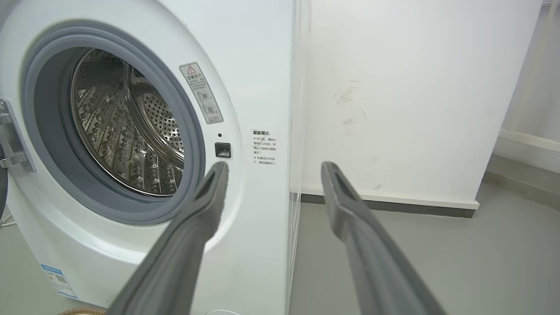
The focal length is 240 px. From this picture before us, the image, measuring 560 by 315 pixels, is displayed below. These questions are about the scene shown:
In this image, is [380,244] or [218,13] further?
[218,13]

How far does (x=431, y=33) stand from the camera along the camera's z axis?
73.3 cm

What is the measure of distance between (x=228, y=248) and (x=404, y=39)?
2.627 ft

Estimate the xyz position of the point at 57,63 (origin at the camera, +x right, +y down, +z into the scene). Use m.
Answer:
(-0.366, -0.155, 0.359)

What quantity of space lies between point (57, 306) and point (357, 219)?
88.4 cm

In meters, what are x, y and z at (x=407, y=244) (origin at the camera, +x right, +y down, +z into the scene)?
(0.440, 0.302, 0.826)

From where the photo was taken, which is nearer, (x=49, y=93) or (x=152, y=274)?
(x=152, y=274)

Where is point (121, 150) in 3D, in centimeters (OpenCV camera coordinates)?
(-48.1, -2.1, 69.4)

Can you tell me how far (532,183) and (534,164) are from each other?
0.653 feet

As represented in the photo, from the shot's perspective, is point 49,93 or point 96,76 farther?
point 96,76

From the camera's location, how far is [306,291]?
0.667m

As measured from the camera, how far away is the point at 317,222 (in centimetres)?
93.5

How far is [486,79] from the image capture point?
2.472 ft

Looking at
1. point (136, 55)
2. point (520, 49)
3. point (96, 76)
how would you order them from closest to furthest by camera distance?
point (136, 55), point (96, 76), point (520, 49)

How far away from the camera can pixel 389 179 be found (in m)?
0.942

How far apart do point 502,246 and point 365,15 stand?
2.994 feet

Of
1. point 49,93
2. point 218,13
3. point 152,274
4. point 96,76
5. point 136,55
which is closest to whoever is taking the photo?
point 152,274

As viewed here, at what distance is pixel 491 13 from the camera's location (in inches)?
26.88

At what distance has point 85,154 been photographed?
486 mm

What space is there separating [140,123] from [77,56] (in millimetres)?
380

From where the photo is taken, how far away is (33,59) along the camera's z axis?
330mm

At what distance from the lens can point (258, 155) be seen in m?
0.313

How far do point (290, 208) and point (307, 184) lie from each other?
64.7 centimetres
